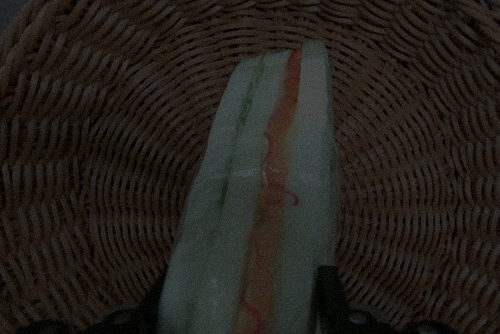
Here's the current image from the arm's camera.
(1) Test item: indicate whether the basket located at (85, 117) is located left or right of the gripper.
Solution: I'm going with left.
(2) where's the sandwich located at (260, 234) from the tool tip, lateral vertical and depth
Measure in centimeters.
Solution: Travel 0.4 cm right, 3.0 cm up and 2.0 cm back.
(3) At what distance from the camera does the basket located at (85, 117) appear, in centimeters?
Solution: 21.1 cm from the camera.
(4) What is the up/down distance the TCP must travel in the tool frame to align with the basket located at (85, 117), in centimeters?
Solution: Should be 6.9 cm up.
